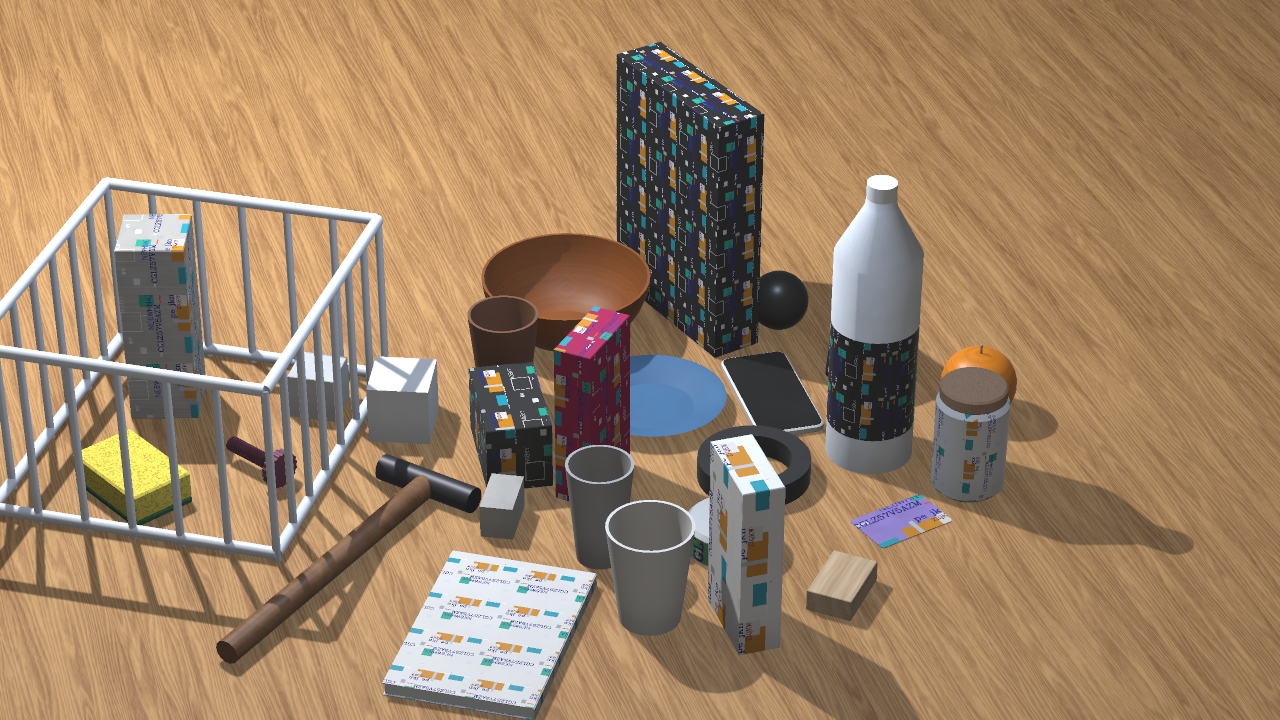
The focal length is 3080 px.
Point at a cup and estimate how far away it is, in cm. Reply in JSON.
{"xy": [650, 563], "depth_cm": 280.8}
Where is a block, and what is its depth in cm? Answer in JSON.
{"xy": [402, 400], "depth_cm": 310.6}
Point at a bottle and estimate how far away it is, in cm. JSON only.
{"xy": [874, 336], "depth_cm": 300.2}
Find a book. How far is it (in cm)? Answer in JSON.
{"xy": [491, 635], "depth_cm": 284.3}
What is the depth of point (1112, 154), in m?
3.652
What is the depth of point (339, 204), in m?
3.546
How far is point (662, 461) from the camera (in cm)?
310.8
